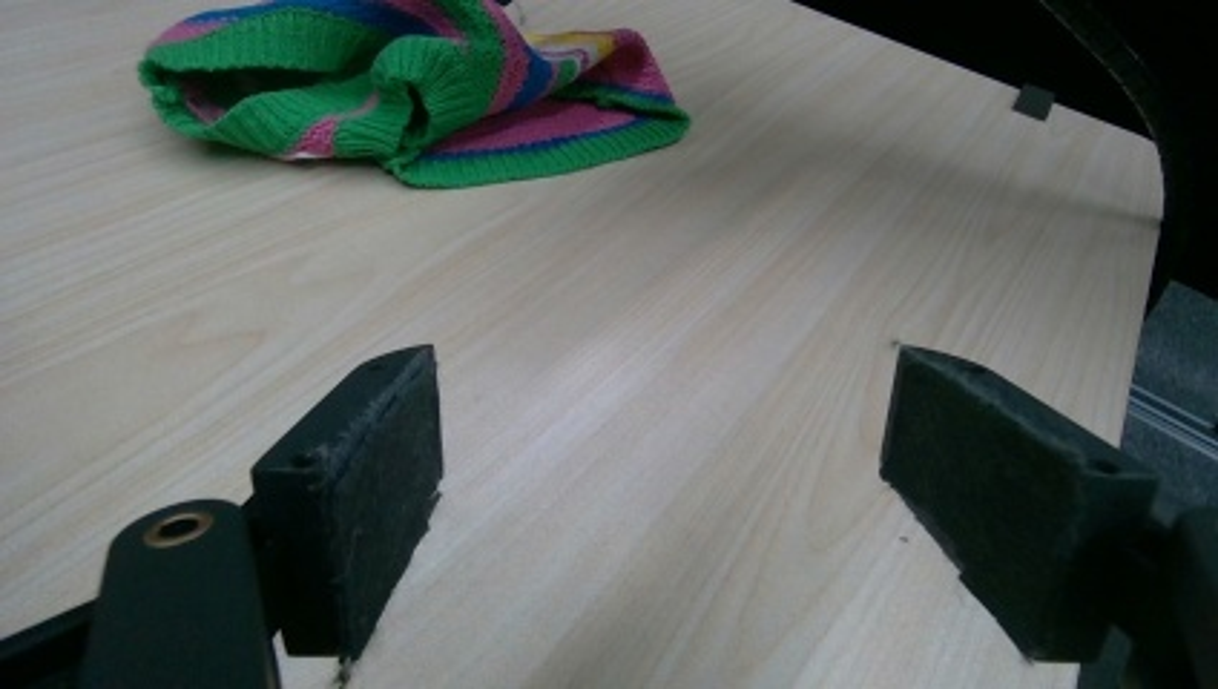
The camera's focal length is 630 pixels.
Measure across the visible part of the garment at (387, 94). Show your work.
Real span ≈ 22.3 cm
Edge pixels: (150, 94), (670, 94)
Span in the image = 670 - 150 = 520 px
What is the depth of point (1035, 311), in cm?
25.4
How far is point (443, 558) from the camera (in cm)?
15.7
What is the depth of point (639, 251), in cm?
24.6
